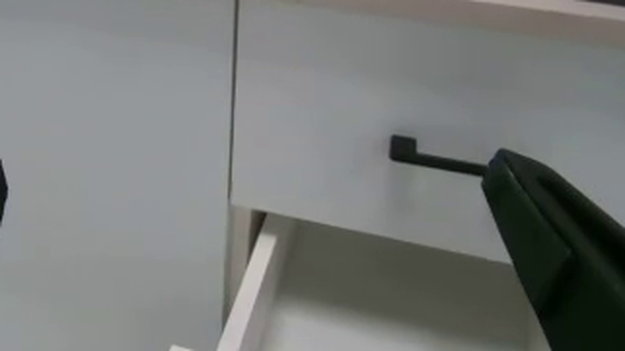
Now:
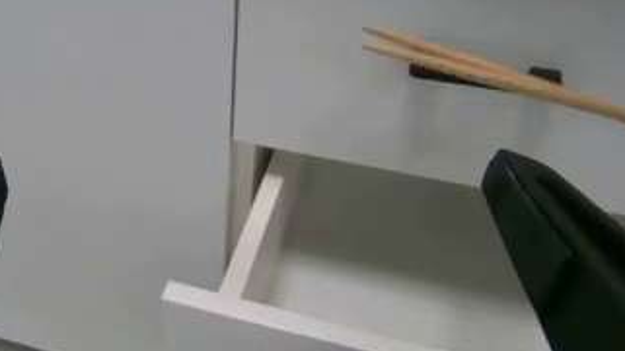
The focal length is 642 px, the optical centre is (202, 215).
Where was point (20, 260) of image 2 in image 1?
[31, 300]
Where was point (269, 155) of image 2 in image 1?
[263, 217]
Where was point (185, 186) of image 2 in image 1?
[187, 241]
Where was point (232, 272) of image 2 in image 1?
[229, 330]
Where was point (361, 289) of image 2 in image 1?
[349, 333]
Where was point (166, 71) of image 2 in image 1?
[169, 143]
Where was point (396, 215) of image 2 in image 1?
[383, 260]
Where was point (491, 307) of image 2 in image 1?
out of view
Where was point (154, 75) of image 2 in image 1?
[159, 146]
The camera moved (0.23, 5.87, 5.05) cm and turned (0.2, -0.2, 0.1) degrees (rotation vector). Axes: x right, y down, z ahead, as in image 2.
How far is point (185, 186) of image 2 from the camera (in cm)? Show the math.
Same point in image 1: (187, 241)
Lens distortion: small
Without the rotation = (187, 241) rotated by (-0.2, 0.2, -0.1) degrees = (189, 243)
Parallax in y = 243 − 186 = 57 px
Pixels from centre = 243 − 215 = 28 px
Depth = (focal length × move down − pixels from centre × move ahead) / parallax = (642 × 5.87 − 28 × 5.05) / 57 = (3768.54 − 141.4) / 57 = 3627.14 / 57 = 63.6 cm
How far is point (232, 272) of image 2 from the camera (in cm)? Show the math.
Same point in image 1: (229, 330)
Lens distortion: small
Without the rotation = (229, 330) rotated by (-0.2, 0.2, -0.1) degrees = (231, 332)
Parallax in y = 332 − 272 = 60 px
Pixels from centre = 332 − 215 = 117 px
Depth = (focal length × move down − pixels from centre × move ahead) / parallax = (642 × 5.87 − 117 × 5.05) / 60 = (3768.54 − 590.85) / 60 = 3177.69 / 60 = 53.0 cm
